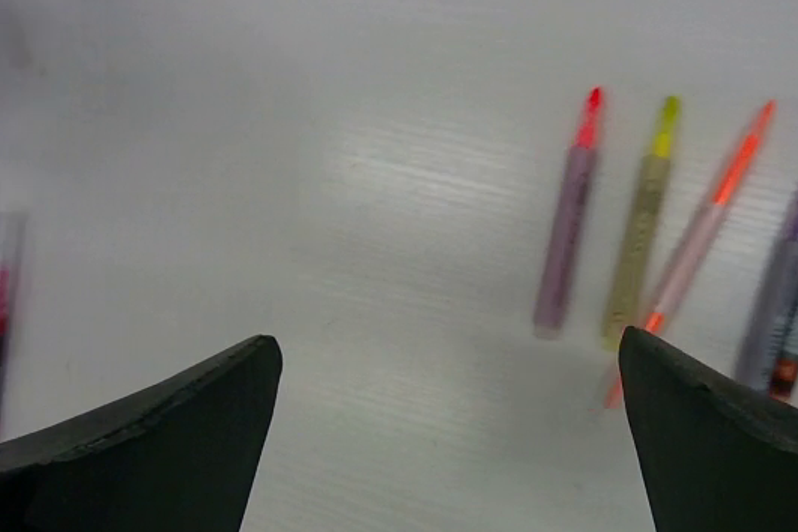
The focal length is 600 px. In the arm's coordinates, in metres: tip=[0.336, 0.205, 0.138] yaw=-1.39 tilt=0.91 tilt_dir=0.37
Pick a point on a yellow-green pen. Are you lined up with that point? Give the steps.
Yellow-green pen: pixel (654, 170)
Where the gripper would land if lowered vertically: (520, 315)
Offset right in the image: about 0.056 m
Offset up in the image: about 0.058 m
Image right, in the arm's axes = (cos(yaw), sin(yaw)) = (cos(-1.39), sin(-1.39)) = (0.180, -0.984)
Image up, in the arm's axes = (-sin(yaw), cos(yaw)) = (0.984, 0.180)
Move = offset right * image right + offset up * image up = 0.056 * (0.180, -0.984) + 0.058 * (0.984, 0.180) = (0.067, -0.045) m
Target = tip + move = (0.336, 0.205) + (0.067, -0.045) = (0.403, 0.160) m
Distance to move = sqrt(0.067^2 + (-0.045)^2) = 0.081 m
Lined up (within 0.02 m)? 0.081 >= 0.02, so no
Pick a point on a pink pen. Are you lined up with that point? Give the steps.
Pink pen: pixel (580, 163)
Where the gripper would land if lowered vertically: (520, 315)
Offset right in the image: about 0.028 m
Offset up in the image: about 0.062 m
Image right, in the arm's axes = (cos(yaw), sin(yaw)) = (cos(-1.39), sin(-1.39)) = (0.180, -0.984)
Image up, in the arm's axes = (-sin(yaw), cos(yaw)) = (0.984, 0.180)
Move = offset right * image right + offset up * image up = 0.028 * (0.180, -0.984) + 0.062 * (0.984, 0.180) = (0.066, -0.016) m
Target = tip + move = (0.336, 0.205) + (0.066, -0.016) = (0.402, 0.189) m
Distance to move = sqrt(0.066^2 + (-0.016)^2) = 0.068 m
Lined up (within 0.02 m)? 0.068 >= 0.02, so no
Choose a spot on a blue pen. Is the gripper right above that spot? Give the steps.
Blue pen: pixel (785, 275)
Where the gripper would land if lowered vertically: (520, 315)
Offset right in the image: about 0.104 m
Offset up in the image: about 0.016 m
Image right, in the arm's axes = (cos(yaw), sin(yaw)) = (cos(-1.39), sin(-1.39)) = (0.180, -0.984)
Image up, in the arm's axes = (-sin(yaw), cos(yaw)) = (0.984, 0.180)
Move = offset right * image right + offset up * image up = 0.104 * (0.180, -0.984) + 0.016 * (0.984, 0.180) = (0.034, -0.099) m
Target = tip + move = (0.336, 0.205) + (0.034, -0.099) = (0.370, 0.106) m
Distance to move = sqrt(0.034^2 + (-0.099)^2) = 0.105 m
Lined up (within 0.02 m)? 0.105 >= 0.02, so no
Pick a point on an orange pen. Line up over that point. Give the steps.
Orange pen: pixel (701, 233)
Where the gripper would land if lowered vertically: (520, 315)
Offset right in the image: about 0.074 m
Offset up in the image: about 0.032 m
Image right, in the arm's axes = (cos(yaw), sin(yaw)) = (cos(-1.39), sin(-1.39)) = (0.180, -0.984)
Image up, in the arm's axes = (-sin(yaw), cos(yaw)) = (0.984, 0.180)
Move = offset right * image right + offset up * image up = 0.074 * (0.180, -0.984) + 0.032 * (0.984, 0.180) = (0.045, -0.067) m
Target = tip + move = (0.336, 0.205) + (0.045, -0.067) = (0.381, 0.138) m
Distance to move = sqrt(0.045^2 + (-0.067)^2) = 0.081 m
Lined up to begin with (within 0.02 m)? 0.081 >= 0.02, so no
